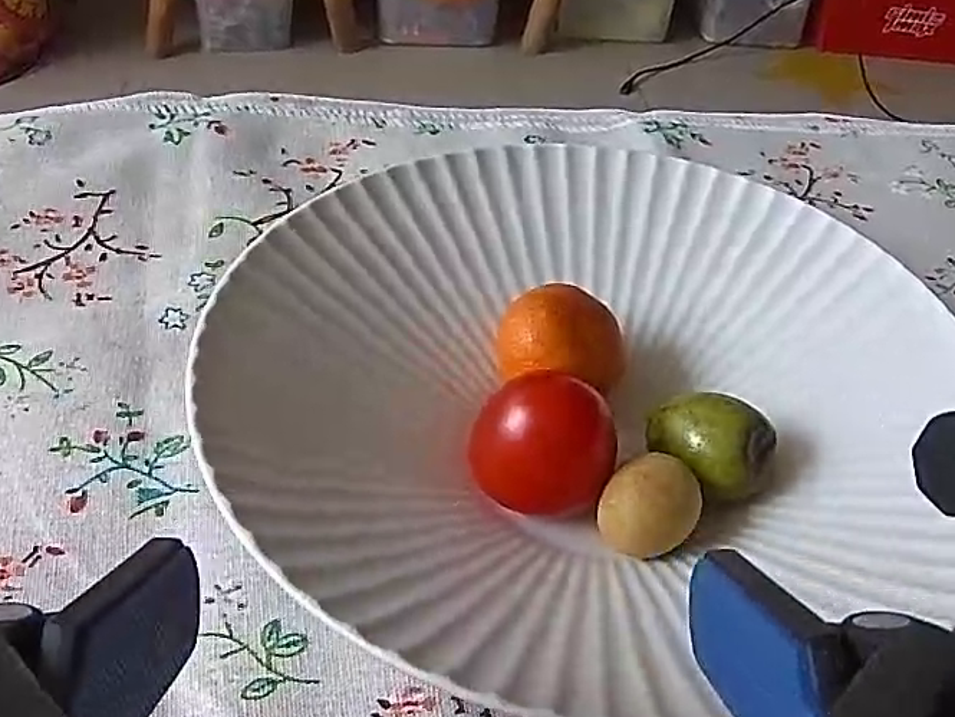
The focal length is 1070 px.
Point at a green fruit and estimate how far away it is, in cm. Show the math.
Pixel: (710, 446)
Endpoints: (671, 400), (762, 482)
Apparent size = sqrt((762 - 671)**2 + (482 - 400)**2) = 122 px
Physical size ~ 3.1 cm
Distance from the camera = focal length * physical size / apparent size = 1070 * 3.1 / 122 = 27.2 cm
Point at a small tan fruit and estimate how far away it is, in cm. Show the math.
Pixel: (651, 503)
Endpoints: (611, 549), (686, 465)
Apparent size = sqrt((686 - 611)**2 + (549 - 465)**2) = 113 px
Physical size ~ 2.7 cm
Distance from the camera = focal length * physical size / apparent size = 1070 * 2.7 / 113 = 25.6 cm
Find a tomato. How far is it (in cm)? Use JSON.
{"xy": [543, 441], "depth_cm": 25.1}
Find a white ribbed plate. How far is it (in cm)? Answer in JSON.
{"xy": [418, 255], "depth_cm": 31.2}
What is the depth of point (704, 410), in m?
0.263
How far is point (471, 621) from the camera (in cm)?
21.3
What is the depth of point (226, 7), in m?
1.174
